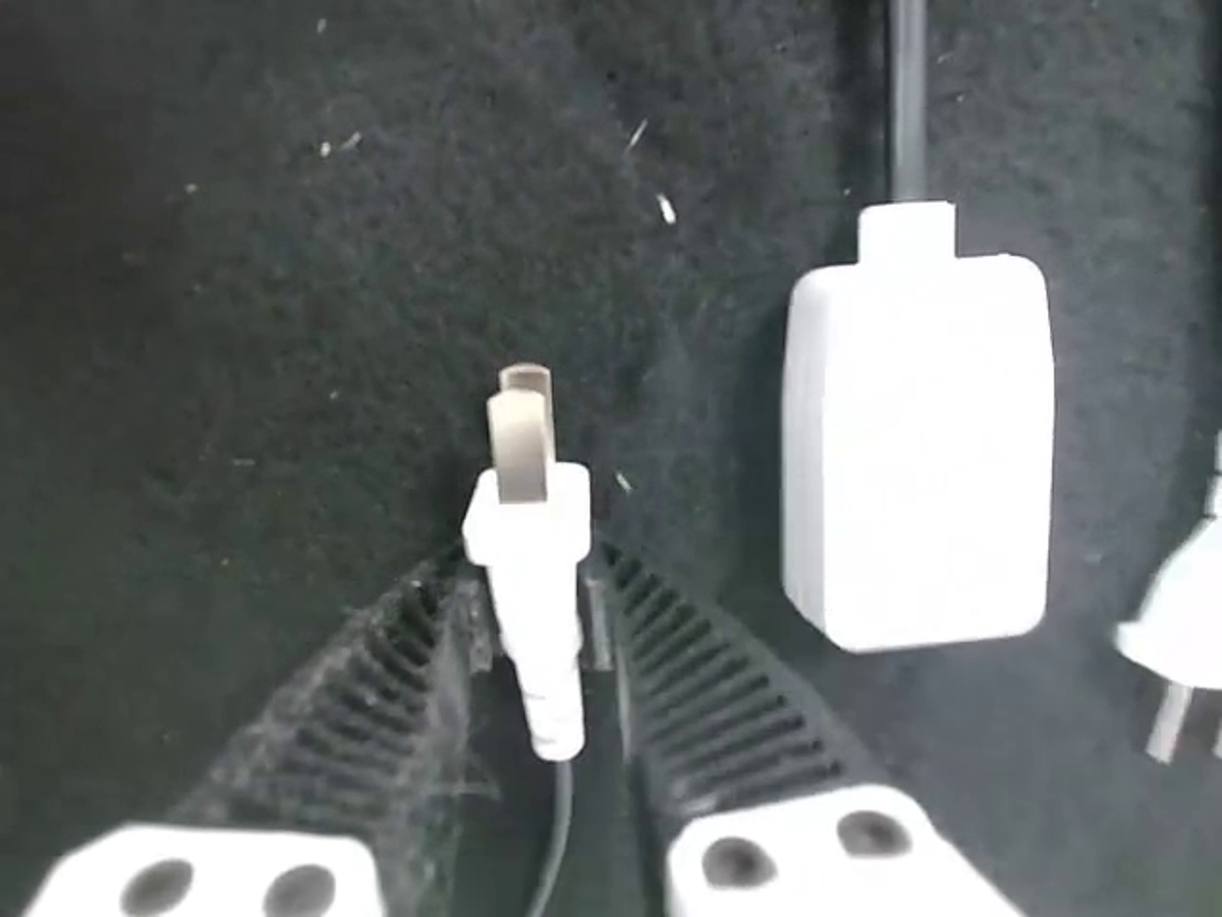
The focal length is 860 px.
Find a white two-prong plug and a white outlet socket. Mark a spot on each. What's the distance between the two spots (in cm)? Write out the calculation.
White two-prong plug: at (526, 518), depth ≈ 10.9 cm
White outlet socket: at (917, 457), depth ≈ 10.8 cm
Gap across the image ≈ 4.9 cm
Depth gap = 10.9 - 10.8 = 0.1 cm
Straight-line distance = sqrt(gap across the image^2 + depth gap^2) = sqrt(4.9^2 + 0.1^2) = 4.9 cm
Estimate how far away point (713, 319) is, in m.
0.120
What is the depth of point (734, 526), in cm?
12.6
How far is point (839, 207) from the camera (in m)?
0.120
